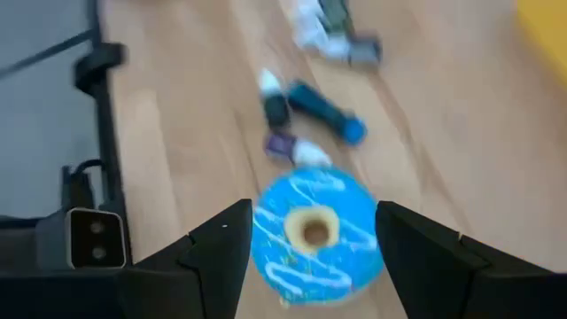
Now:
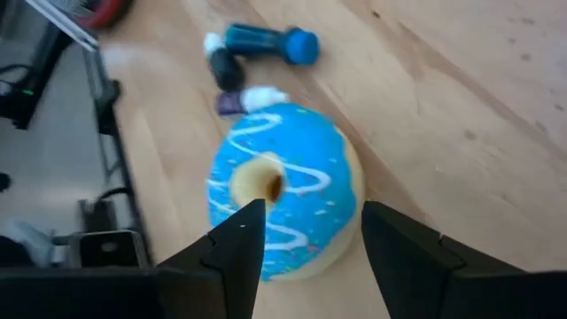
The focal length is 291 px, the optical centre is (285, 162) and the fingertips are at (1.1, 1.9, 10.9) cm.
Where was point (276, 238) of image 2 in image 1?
[325, 274]
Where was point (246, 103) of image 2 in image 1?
[298, 154]
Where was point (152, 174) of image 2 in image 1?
[152, 163]
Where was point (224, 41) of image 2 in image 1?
[286, 91]
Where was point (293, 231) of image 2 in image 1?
[341, 273]
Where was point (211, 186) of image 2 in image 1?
[263, 214]
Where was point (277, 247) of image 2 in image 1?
[325, 281]
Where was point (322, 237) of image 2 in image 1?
[361, 280]
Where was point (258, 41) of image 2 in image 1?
[321, 109]
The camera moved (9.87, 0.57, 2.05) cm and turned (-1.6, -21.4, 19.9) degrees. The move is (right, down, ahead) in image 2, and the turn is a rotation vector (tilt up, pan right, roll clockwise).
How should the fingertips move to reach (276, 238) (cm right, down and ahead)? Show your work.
Same point in image 1: (325, 274)
Lens distortion: small
Without the rotation = (325, 274) rotated by (1.6, 21.4, -19.9) degrees = (487, 238)
Shift in x = 487 - 276 = 211 px
Pixels from centre = 487 - 285 = 202 px
Depth = (focal length * move right - pixels from centre * move ahead) / shift = (291 * 9.87 - 202 * 2.05) / 211 = (2872.17 - 414.1) / 211 = 2458.07 / 211 = 11.6 cm
Right of the camera = (x - centre x) * depth / focal length = (276 - 285) * 11.6 / 291 = -0.4 cm
Down from the camera = (y - centre y) * depth / focal length = (238 - 162) * 11.6 / 291 = 3.0 cm
Offset = (right, down, depth) - fingertips = (-0.4, 3.0, 11.6) - (1.1, 1.9, 10.9) = (-1.5, 1.1, 0.7) cm
Between the fingers? maybe
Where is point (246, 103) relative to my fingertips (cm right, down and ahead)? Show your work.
Same point in image 1: (298, 154)
Lens distortion: small
Without the rotation = (298, 154) rotated by (1.6, 21.4, -19.9) degrees = (406, 120)
Shift in x = 406 - 246 = 160 px
Pixels from centre = 406 - 285 = 121 px
Depth = (focal length * move right - pixels from centre * move ahead) / shift = (291 * 9.87 - 121 * 2.05) / 160 = (2872.17 - 248.05) / 160 = 2624.12 / 160 = 16.4 cm
Right of the camera = (x - centre x) * depth / focal length = (246 - 285) * 16.4 / 291 = -2.2 cm
Down from the camera = (y - centre y) * depth / focal length = (103 - 162) * 16.4 / 291 = -3.3 cm
Offset = (right, down, depth) - fingertips = (-2.2, -3.3, 16.4) - (1.1, 1.9, 10.9) = (-3.3, -5.2, 5.5) cm
Between the fingers? no
